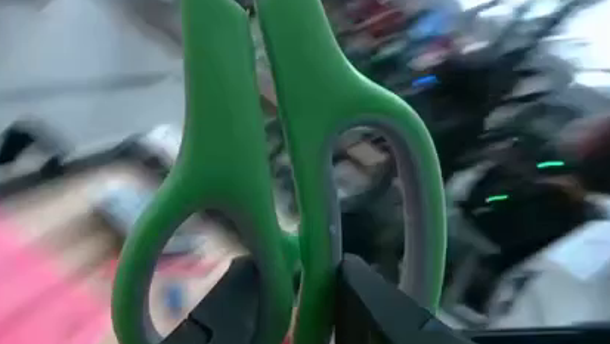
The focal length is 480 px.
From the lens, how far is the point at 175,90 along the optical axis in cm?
378.2

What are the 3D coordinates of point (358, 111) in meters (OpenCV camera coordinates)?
(0.011, -0.012, 0.102)

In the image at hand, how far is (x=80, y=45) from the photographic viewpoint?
3467 millimetres

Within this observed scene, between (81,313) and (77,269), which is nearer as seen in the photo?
(81,313)

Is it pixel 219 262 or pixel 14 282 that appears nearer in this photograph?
pixel 14 282

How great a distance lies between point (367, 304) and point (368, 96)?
45 mm

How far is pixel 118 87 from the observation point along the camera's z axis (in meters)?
3.24

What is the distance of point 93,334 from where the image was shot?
44.3cm

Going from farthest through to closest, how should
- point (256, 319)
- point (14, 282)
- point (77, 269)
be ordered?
point (77, 269), point (14, 282), point (256, 319)

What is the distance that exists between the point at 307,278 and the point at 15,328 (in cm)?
41.6

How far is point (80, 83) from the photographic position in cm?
297.6

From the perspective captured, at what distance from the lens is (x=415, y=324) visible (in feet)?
0.24

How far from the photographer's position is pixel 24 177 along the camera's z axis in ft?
1.80

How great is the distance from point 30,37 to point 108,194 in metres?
3.14

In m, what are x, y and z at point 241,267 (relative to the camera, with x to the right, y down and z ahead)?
(-0.013, 0.019, 0.095)

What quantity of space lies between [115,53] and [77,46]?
35.5cm

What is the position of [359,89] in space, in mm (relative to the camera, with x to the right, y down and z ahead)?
(11, -17, 102)

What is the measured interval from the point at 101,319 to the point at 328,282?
44.4cm

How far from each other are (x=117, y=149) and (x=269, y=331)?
2.312ft

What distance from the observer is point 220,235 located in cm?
72.5

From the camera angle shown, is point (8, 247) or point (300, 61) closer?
point (300, 61)

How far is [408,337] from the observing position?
0.07 metres

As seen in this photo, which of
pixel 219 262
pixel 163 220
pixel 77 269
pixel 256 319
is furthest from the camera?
pixel 219 262
